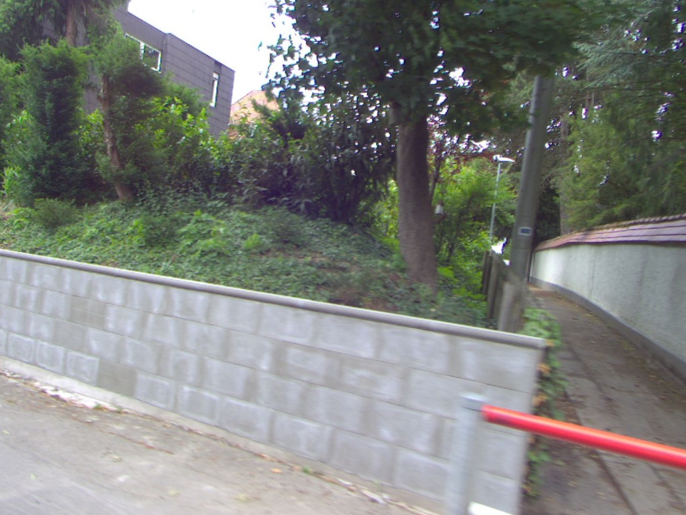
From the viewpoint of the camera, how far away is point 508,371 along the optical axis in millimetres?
3337

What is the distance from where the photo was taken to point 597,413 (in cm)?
589

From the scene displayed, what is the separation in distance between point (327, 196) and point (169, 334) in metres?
7.15

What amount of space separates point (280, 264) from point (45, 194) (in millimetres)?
5445

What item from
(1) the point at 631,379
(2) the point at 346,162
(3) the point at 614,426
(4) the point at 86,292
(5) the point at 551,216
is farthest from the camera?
(5) the point at 551,216

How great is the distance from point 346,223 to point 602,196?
10.1 meters

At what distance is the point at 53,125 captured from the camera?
9.54 m

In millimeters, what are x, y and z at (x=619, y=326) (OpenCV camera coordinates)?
(5230, 1282, 10875)

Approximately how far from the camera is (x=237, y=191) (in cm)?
987

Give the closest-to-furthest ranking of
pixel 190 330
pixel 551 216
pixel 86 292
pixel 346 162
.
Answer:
pixel 190 330, pixel 86 292, pixel 346 162, pixel 551 216

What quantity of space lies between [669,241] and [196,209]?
7084mm

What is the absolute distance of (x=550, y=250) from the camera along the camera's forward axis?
25418 mm

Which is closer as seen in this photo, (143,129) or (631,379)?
(631,379)

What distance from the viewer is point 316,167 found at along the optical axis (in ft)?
30.8

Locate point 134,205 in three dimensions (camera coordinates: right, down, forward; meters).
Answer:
(-3.55, -0.85, 9.21)

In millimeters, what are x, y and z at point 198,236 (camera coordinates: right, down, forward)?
(-2069, -294, 7793)

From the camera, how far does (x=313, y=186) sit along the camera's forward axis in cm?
912

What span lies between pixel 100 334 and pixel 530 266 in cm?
580

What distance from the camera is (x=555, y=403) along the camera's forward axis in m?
3.78

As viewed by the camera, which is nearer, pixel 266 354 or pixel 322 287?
pixel 266 354

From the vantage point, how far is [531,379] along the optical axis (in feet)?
10.7

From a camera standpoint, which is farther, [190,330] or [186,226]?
[186,226]

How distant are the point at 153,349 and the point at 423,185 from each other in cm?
447
